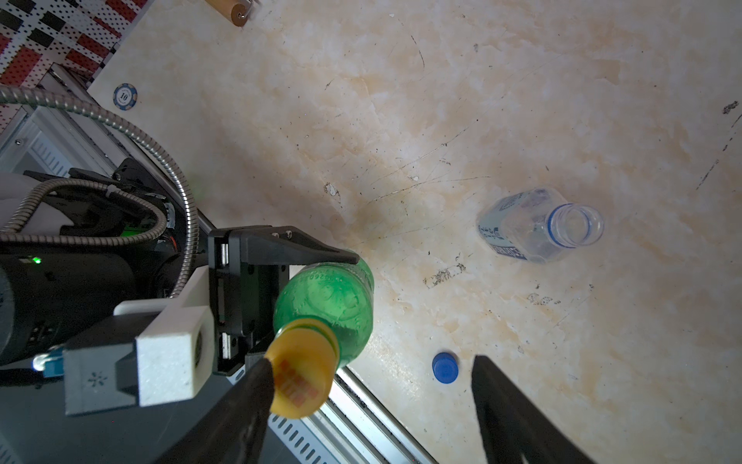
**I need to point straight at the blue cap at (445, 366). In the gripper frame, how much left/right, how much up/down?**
9.0 cm right and 20.8 cm down

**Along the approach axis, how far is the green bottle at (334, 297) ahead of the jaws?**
about 5.8 cm

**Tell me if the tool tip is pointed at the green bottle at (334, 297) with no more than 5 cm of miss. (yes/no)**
yes

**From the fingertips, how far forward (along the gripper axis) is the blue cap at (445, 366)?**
about 16.2 cm

